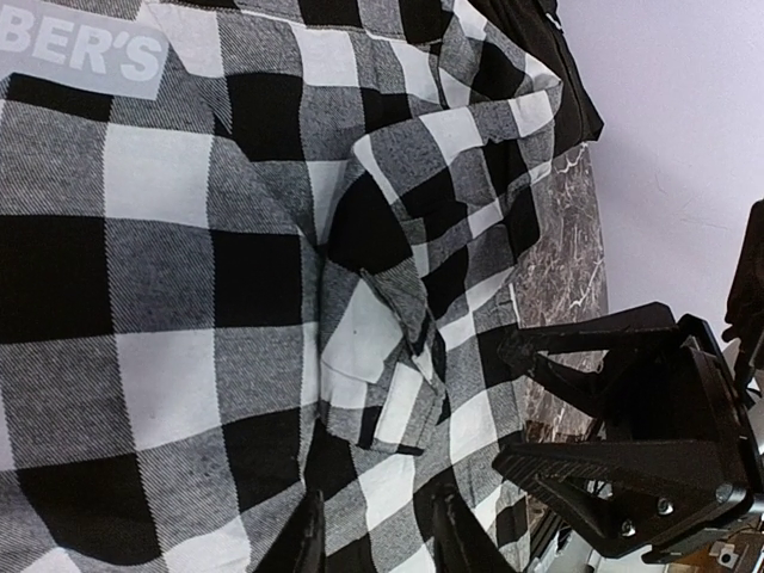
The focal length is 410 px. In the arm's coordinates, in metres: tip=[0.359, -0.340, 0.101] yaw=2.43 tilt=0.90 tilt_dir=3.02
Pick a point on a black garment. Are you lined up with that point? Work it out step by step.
Black garment: pixel (529, 23)
Spot straight below the gripper: (243, 439)
Gap right in the picture ≈ 0.242 m
Gap up in the picture ≈ 0.296 m
Picture right, in the arm's axes = (cos(yaw), sin(yaw)) = (cos(2.43), sin(2.43)) = (-0.757, 0.653)
Picture up, in the arm's axes = (-sin(yaw), cos(yaw)) = (-0.653, -0.757)
Move = gap right · picture right + gap up · picture up = 0.242 · (-0.757, 0.653) + 0.296 · (-0.653, -0.757) = (-0.376, -0.066) m
New position = tip + move = (0.359, -0.340) + (-0.376, -0.066) = (-0.017, -0.406) m
Distance to move = √((-0.376)² + (-0.066)²) = 0.382 m
Lined up (within 0.02 m)? 0.382 ≥ 0.02, so no
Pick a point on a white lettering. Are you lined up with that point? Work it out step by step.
White lettering: pixel (93, 41)
Spot straight below the gripper: (243, 439)
Gap right in the picture ≈ -0.065 m
Gap up in the picture ≈ 0.135 m
Picture right, in the arm's axes = (cos(yaw), sin(yaw)) = (cos(2.43), sin(2.43)) = (-0.757, 0.653)
Picture up, in the arm's axes = (-sin(yaw), cos(yaw)) = (-0.653, -0.757)
Move = gap right · picture right + gap up · picture up = -0.065 · (-0.757, 0.653) + 0.135 · (-0.653, -0.757) = (-0.039, -0.145) m
New position = tip + move = (0.359, -0.340) + (-0.039, -0.145) = (0.320, -0.485) m
Distance to move = √((-0.039)² + (-0.145)²) = 0.150 m
Lined up (within 0.02 m)? 0.150 ≥ 0.02, so no
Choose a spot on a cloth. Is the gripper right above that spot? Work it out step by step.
Cloth: pixel (256, 253)
Spot straight below the gripper: (243, 439)
Gap right in the picture ≈ 0.006 m
Gap up in the picture ≈ 0.070 m
Picture right, in the arm's axes = (cos(yaw), sin(yaw)) = (cos(2.43), sin(2.43)) = (-0.757, 0.653)
Picture up, in the arm's axes = (-sin(yaw), cos(yaw)) = (-0.653, -0.757)
Move = gap right · picture right + gap up · picture up = 0.006 · (-0.757, 0.653) + 0.070 · (-0.653, -0.757) = (-0.050, -0.049) m
New position = tip + move = (0.359, -0.340) + (-0.050, -0.049) = (0.309, -0.389) m
Distance to move = √((-0.050)² + (-0.049)²) = 0.070 m
Lined up (within 0.02 m)? 0.070 ≥ 0.02, so no
